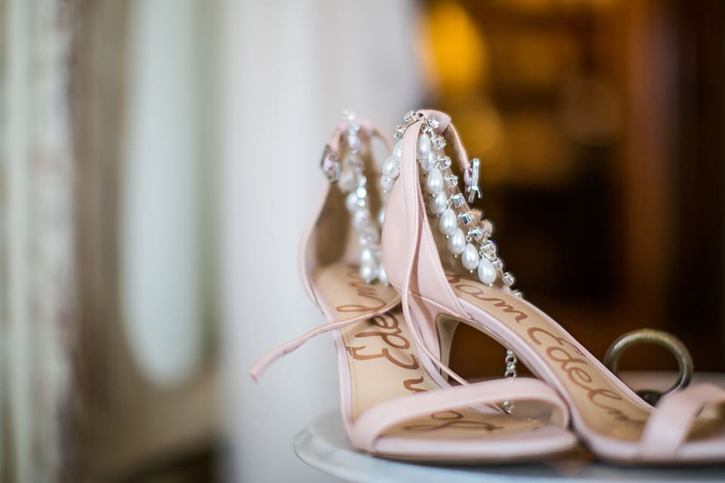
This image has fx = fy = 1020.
Given 63 centimetres, is the crystal embellished strap near (455, 210) nearer the camera than that? Answer in JSON.
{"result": true}
Roughly how far is the toe strap near (450, 401) from the blush pink sandal near (387, 345) in the actual scene (cm)? Round it. Answer in JSON.
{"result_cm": 8}
Which is further off, the insole near (395, 362) or the toe strap near (450, 401)? Answer in JSON.
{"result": "insole"}
Determine whether the brass ring near (658, 341) is positioned at a distance of less than 20 centimetres from the camera. Answer in JSON.
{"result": false}
Can you measure the brass ring near (658, 341) to the insole near (395, 362) (cm)? Round it. Answer in JSON.
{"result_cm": 12}
The spot at pixel (365, 397) from the crystal embellished strap near (455, 210), distance (cm)? Round it. Answer in JSON.
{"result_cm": 10}
Between the spot at pixel (363, 318) and the spot at pixel (424, 143), how far is it (cm)? Round it. Answer in JSON.
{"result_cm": 9}
